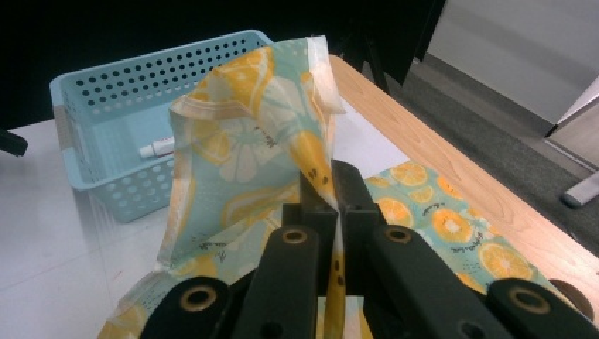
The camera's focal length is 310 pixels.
The point at column 584, row 60 sits 1.20m from the camera.
From where the picture was taken, the point at column 290, row 232 is about 0.07m away.
The distance of the point at column 584, row 60 from the point at column 290, row 232 is about 1.65m.
The point at column 553, row 40 is at a depth of 1.25m.
The camera sees the point at column 531, row 150 at a depth of 1.35m.
